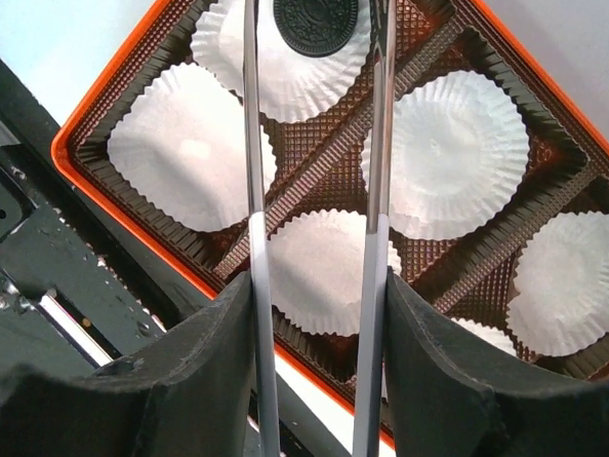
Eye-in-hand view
Q1. Would the white cup at (291, 56) remain out ahead of the end effector after it moves 240 mm forward? Reply YES or NO.
A1. NO.

Q2. Align with the white cup at (291, 56): left or right?
A2. Left.

